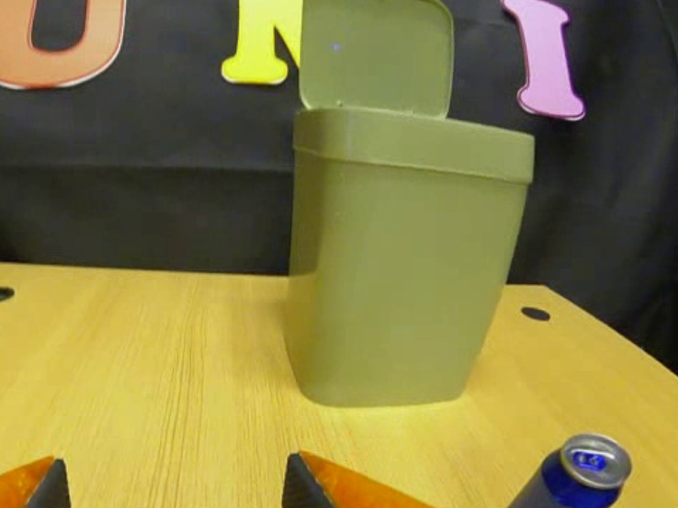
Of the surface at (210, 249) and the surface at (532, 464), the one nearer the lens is the surface at (532, 464).
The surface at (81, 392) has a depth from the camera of 0.342 m.
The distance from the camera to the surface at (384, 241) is 0.369 m.
